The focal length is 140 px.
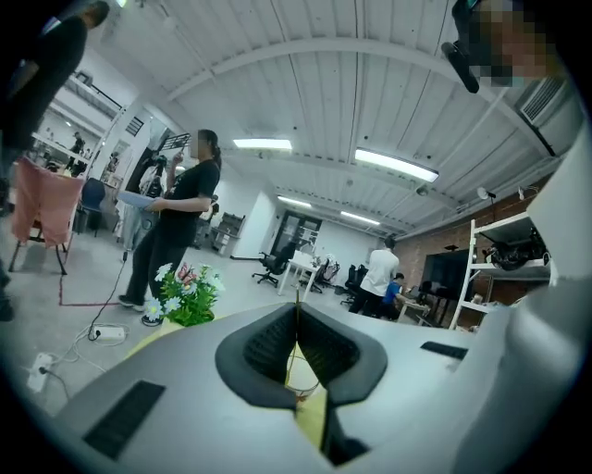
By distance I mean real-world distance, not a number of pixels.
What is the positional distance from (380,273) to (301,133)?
281.6cm

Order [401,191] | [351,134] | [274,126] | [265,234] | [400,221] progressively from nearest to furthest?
[351,134], [274,126], [401,191], [400,221], [265,234]

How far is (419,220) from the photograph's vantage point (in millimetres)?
3551

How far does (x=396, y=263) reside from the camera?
74.06 inches

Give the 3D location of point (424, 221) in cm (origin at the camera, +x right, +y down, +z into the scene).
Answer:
(404.4, -42.9, 345.7)

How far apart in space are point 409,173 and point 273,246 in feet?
14.952

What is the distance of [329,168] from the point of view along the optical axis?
8.981 feet

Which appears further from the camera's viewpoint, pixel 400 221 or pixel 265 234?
pixel 265 234

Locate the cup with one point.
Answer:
(301, 371)

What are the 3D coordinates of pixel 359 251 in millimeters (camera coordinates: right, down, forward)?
(2365, 585, 4844)

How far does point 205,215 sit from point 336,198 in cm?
406.7

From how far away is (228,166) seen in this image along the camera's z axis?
13.570 feet

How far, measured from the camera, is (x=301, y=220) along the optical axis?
17.016ft

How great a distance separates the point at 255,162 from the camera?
12.616 ft

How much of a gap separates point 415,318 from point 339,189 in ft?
12.534

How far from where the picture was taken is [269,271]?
334.7 cm

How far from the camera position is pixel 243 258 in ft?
15.391
